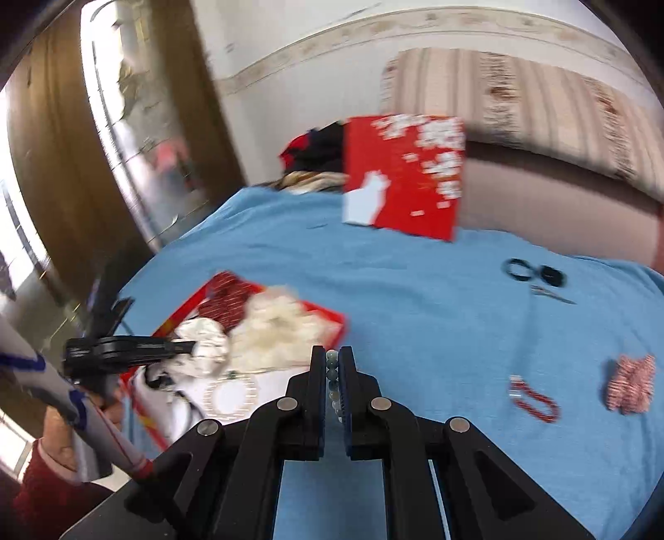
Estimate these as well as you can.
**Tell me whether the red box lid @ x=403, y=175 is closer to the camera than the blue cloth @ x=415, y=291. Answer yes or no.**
no

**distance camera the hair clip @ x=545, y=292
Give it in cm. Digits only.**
27.9

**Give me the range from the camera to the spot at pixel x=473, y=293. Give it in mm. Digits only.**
319

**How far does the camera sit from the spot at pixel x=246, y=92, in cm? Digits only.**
89.7

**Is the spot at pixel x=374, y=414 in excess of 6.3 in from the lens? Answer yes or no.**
no

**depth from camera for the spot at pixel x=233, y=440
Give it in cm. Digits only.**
6.1

